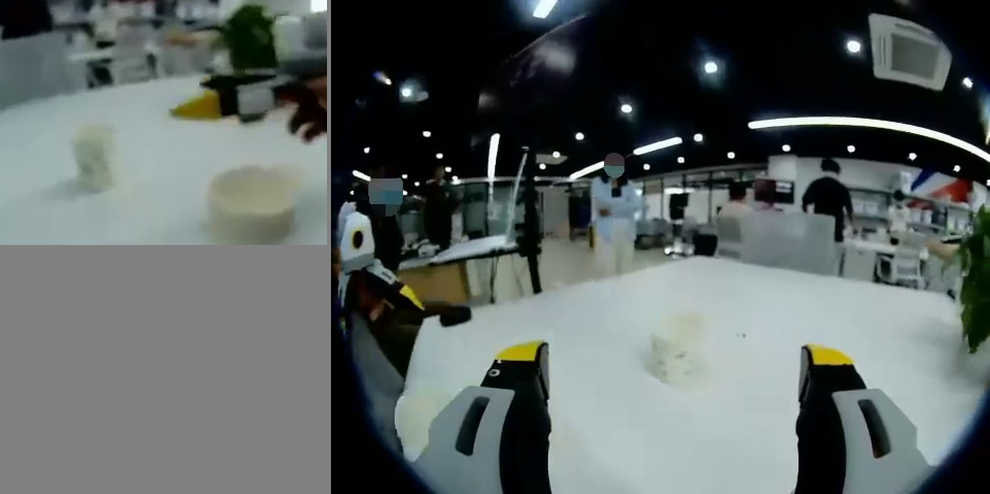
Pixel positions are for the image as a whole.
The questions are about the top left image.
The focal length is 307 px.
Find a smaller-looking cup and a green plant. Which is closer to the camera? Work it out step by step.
Smaller-looking cup: pixel (94, 156), depth ≈ 40.3 cm
Green plant: pixel (251, 35), depth ≈ 75.2 cm
Compare the depths: 40.3 < 75.2
Closer: smaller-looking cup
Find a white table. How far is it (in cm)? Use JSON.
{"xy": [5, 225], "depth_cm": 33.9}
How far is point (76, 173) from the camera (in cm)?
47.9
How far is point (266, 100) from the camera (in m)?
0.308
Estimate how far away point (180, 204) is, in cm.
40.8
